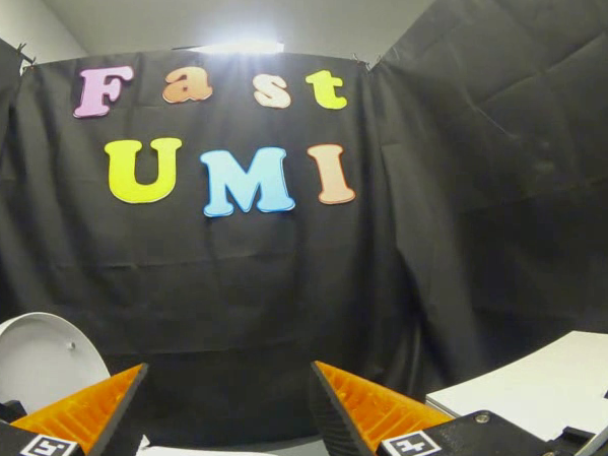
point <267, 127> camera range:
59.1 inches
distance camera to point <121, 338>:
41.8 inches
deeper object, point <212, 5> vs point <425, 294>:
point <212, 5>
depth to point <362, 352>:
54.4 inches
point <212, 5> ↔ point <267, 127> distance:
71.3 inches
